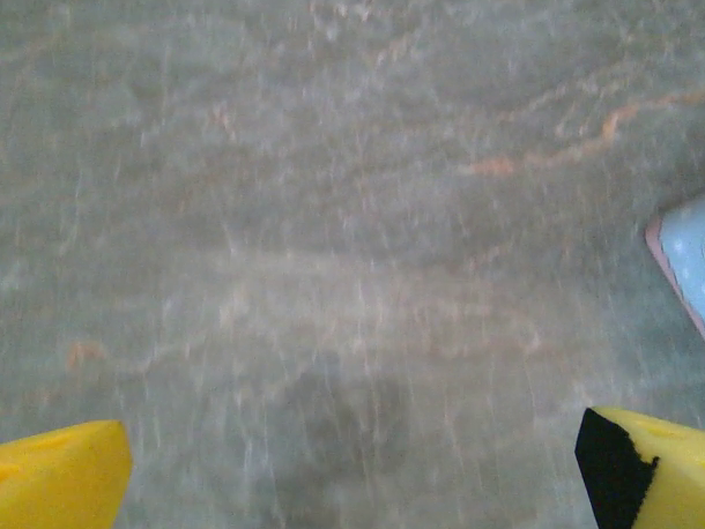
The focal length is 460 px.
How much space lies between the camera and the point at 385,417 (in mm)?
223

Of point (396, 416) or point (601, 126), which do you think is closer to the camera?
point (396, 416)

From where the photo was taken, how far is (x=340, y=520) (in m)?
0.211

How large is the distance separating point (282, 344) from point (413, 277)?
7.6cm

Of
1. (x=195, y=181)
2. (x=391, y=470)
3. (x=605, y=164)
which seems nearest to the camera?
(x=391, y=470)

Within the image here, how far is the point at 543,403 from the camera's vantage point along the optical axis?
231mm

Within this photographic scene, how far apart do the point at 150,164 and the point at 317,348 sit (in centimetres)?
13.3

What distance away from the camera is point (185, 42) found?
260mm

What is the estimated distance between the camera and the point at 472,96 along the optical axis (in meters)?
0.268

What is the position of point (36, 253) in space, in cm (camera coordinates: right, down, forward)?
(-16.1, -0.6, 22.7)

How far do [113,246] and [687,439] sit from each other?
24.0 cm

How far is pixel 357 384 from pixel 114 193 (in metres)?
0.161

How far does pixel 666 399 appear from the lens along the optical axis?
0.237m

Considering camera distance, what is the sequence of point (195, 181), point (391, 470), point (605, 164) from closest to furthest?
point (391, 470), point (195, 181), point (605, 164)

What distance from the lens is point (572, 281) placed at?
247mm

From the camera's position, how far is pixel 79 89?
24.8cm

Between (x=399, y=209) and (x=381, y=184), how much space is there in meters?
0.017

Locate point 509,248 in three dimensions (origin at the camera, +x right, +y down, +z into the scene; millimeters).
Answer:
(85, -9, 248)

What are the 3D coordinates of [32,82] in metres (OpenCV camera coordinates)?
(-0.178, -0.101, 0.247)

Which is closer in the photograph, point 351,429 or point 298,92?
point 351,429

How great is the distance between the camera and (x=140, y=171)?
241mm

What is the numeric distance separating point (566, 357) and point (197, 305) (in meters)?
0.192
